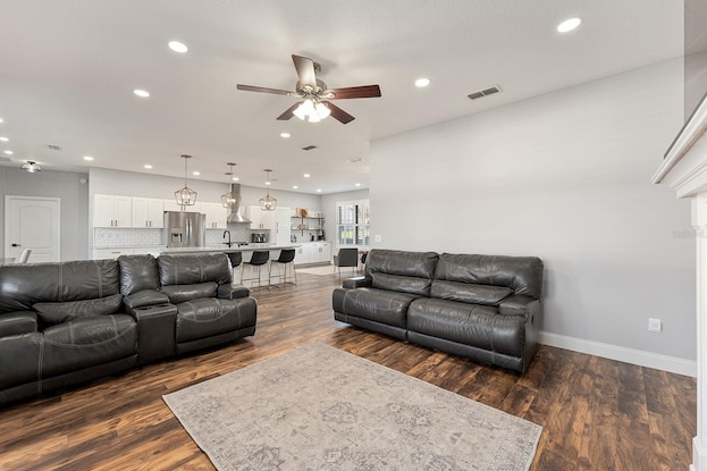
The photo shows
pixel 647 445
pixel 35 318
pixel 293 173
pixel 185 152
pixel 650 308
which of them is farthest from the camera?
pixel 293 173

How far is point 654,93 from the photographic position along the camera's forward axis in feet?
9.38

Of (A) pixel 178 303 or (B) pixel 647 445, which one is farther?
(A) pixel 178 303

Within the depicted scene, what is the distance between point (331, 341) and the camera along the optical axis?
353cm

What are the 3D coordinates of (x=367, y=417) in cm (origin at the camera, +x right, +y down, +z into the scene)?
(9, 128, 207)

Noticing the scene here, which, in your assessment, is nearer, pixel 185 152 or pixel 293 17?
pixel 293 17

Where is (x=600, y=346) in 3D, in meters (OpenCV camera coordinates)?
(2.59, 1.17, 3.12)

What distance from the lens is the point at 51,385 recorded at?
228 cm

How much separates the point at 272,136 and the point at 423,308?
3.61 meters

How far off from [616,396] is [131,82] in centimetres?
535

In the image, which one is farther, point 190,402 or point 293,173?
point 293,173

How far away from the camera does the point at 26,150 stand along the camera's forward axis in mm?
5387

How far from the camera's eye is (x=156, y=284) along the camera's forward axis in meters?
3.37

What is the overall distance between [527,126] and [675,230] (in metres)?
1.76

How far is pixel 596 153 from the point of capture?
10.3 feet

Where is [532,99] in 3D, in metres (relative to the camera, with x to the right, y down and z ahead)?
(2.14, -1.63, 3.53)

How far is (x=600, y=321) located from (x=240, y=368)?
3722 mm

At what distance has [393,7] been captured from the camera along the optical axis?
208 cm

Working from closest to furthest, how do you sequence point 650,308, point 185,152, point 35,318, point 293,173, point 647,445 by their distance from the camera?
point 647,445 < point 35,318 < point 650,308 < point 185,152 < point 293,173

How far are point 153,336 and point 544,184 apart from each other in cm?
449

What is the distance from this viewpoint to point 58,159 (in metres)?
6.13

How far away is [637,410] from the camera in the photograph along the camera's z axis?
7.15 ft

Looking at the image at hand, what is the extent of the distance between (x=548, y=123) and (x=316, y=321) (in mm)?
3893
